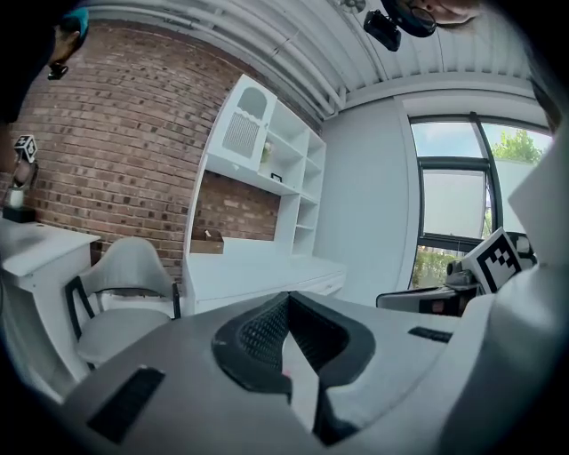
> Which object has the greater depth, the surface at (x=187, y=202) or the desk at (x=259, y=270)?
I think the surface at (x=187, y=202).
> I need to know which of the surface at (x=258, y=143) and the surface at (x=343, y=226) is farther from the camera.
Probably the surface at (x=343, y=226).
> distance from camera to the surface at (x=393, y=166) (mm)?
Estimated at 1036 millimetres.
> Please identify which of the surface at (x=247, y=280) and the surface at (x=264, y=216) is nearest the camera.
the surface at (x=247, y=280)
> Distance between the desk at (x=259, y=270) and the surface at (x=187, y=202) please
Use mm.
It's about 675 millimetres.
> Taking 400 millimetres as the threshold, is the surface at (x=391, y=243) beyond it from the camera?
Yep
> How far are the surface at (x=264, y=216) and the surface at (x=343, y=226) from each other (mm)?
Straight line: 802 millimetres.
